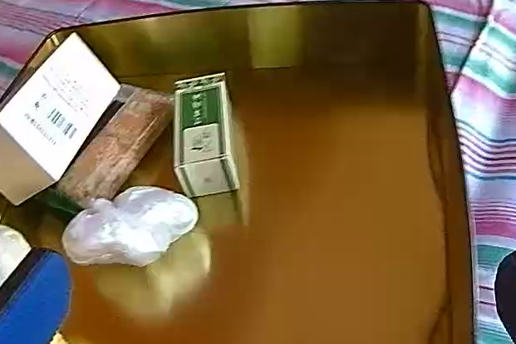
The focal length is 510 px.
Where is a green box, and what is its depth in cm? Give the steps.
Position in the image: (206, 135)
Endpoints: (174, 140), (232, 133)
Apparent size = sqrt((232 - 174)**2 + (140 - 133)**2) = 58 px
Actual size ~ 3.3 cm
Distance = focal length * actual size / apparent size = 510 * 3.3 / 58 = 29.0 cm
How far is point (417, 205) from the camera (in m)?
0.26
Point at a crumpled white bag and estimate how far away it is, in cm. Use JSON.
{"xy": [129, 226], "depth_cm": 23.3}
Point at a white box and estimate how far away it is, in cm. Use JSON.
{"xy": [48, 118], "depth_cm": 27.4}
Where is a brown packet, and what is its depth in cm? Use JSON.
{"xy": [119, 143], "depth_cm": 30.5}
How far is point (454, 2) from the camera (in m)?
0.38
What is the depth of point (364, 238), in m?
0.25
